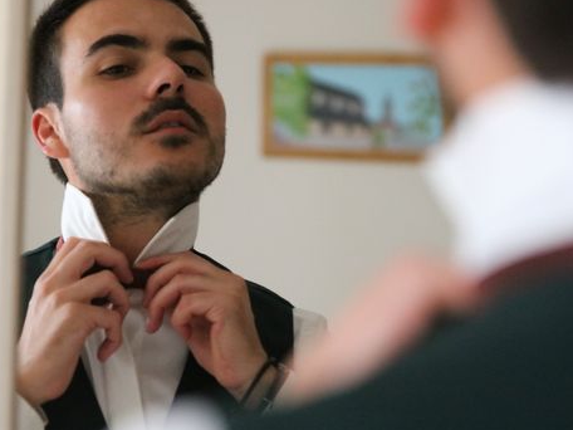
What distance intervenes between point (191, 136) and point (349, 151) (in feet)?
0.66

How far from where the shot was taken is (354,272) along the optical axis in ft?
3.97

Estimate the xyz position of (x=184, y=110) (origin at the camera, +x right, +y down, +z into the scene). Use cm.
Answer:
(-12, -13, 119)

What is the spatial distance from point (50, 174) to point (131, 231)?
121 mm

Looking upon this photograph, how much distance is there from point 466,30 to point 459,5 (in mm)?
12

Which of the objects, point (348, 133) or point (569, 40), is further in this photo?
point (348, 133)

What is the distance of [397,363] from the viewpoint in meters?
0.37

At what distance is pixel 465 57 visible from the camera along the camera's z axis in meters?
0.41

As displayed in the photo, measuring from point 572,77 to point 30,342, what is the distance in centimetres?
87

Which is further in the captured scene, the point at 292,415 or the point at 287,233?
the point at 287,233

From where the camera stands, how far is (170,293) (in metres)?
1.13

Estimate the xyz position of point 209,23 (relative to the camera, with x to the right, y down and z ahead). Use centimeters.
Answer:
(-10, -24, 123)

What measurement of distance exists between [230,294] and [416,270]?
29.9 inches

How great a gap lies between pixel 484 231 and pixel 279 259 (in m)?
0.81

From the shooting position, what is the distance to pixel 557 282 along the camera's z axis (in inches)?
14.2

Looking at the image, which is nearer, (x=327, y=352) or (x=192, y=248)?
(x=327, y=352)

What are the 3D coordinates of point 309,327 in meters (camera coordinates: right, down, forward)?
(0.03, 0.13, 1.18)

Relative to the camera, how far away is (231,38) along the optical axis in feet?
4.04

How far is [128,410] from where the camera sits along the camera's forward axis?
1105mm

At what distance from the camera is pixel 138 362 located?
3.68 feet

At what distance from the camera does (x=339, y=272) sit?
3.96 feet
